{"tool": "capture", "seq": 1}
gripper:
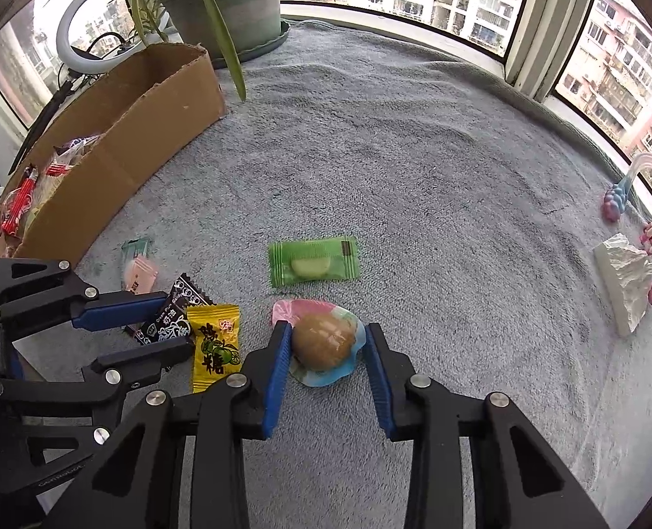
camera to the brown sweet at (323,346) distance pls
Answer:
The depth is 107 mm.
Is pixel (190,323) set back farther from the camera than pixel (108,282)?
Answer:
no
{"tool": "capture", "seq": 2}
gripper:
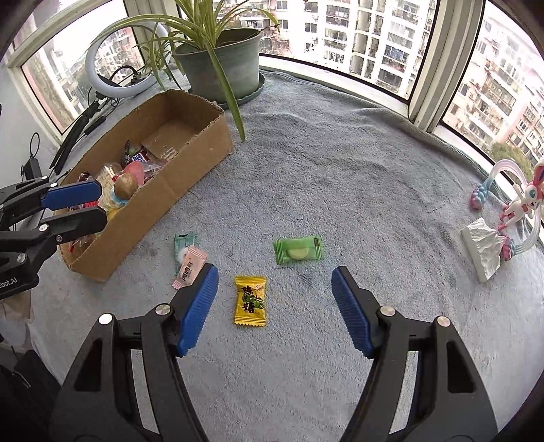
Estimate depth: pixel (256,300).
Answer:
It's 174 mm away.
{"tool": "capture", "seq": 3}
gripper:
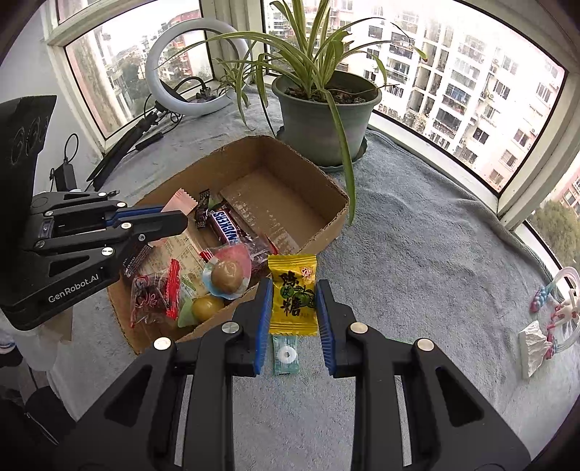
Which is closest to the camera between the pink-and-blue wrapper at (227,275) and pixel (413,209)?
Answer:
The pink-and-blue wrapper at (227,275) sits closer.
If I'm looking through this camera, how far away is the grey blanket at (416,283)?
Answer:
229 mm, roughly.
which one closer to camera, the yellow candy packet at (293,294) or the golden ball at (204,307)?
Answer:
Closer: the yellow candy packet
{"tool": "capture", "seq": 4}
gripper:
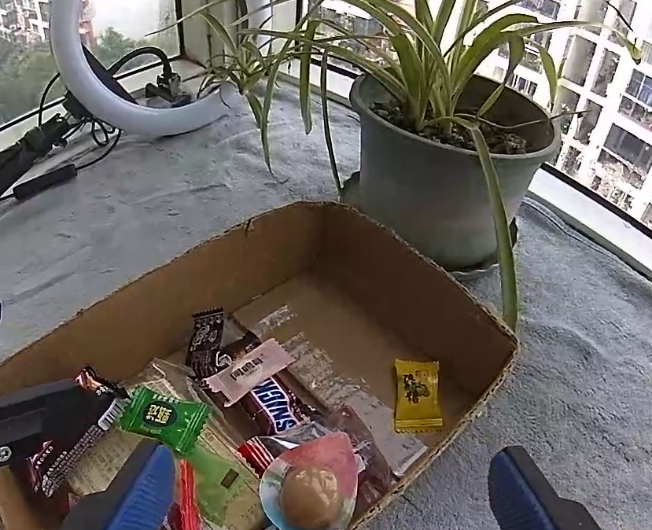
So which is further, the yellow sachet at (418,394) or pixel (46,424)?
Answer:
The yellow sachet at (418,394), I'd say.
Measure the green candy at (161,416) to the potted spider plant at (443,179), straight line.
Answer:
approx 215 mm
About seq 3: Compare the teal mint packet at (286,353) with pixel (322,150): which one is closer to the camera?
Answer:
The teal mint packet at (286,353), I think.
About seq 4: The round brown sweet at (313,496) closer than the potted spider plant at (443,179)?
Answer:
yes
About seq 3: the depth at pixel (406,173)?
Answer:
Looks like 325 mm.
